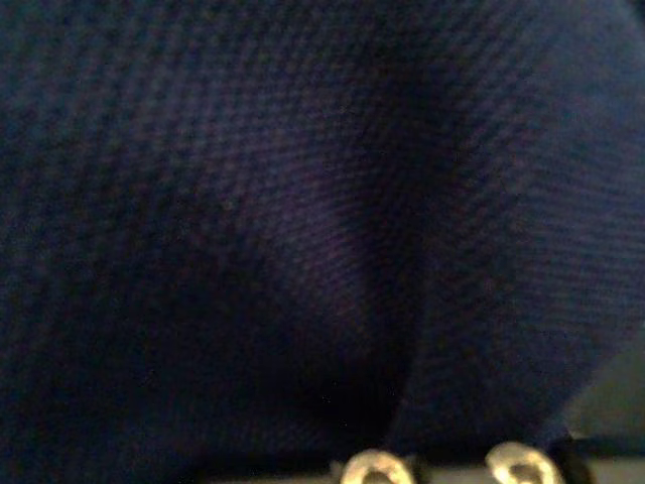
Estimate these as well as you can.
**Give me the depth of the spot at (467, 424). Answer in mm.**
63 mm

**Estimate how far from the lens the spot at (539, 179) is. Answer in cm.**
6.1 cm

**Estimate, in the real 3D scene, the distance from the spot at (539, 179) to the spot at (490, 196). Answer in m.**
0.008 m

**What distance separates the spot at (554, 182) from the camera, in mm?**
61 mm

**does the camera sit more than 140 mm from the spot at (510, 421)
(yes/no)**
no

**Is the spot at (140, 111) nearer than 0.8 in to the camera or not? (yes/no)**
no

